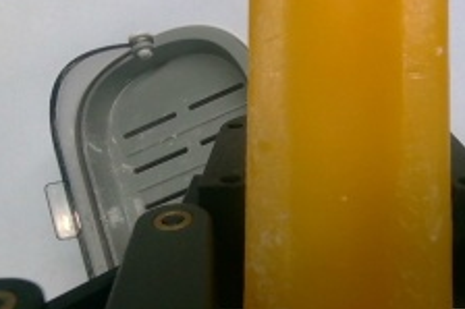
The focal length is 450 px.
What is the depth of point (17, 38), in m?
0.221
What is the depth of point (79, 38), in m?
0.224
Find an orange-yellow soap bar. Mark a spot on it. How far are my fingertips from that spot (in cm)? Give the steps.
Where the fingertips would meet: at (321, 142), depth: about 10.8 cm
Orange-yellow soap bar: at (347, 189), depth: about 7.2 cm
Ahead = object depth - fingertip depth = 7.2 - 10.8 = -3.6 cm
Right of the fingertips: about 0.3 cm
Down from the fingertips: about 0.9 cm
Distance = sqrt(ahead^2 + right^2 + down^2) = sqrt((-3.6)^2 + 0.3^2 + 0.9^2) = 3.7 cm
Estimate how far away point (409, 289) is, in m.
0.070
